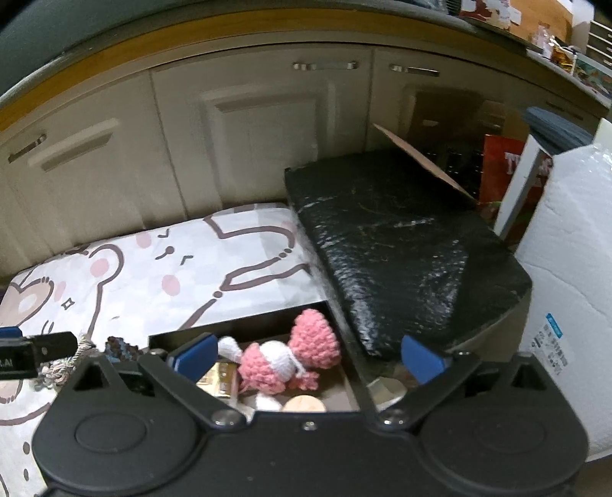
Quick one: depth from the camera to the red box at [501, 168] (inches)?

Around 13.8 inches.

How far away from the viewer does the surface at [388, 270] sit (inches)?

Around 12.0 inches.

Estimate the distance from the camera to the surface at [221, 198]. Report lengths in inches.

Around 19.5 inches.

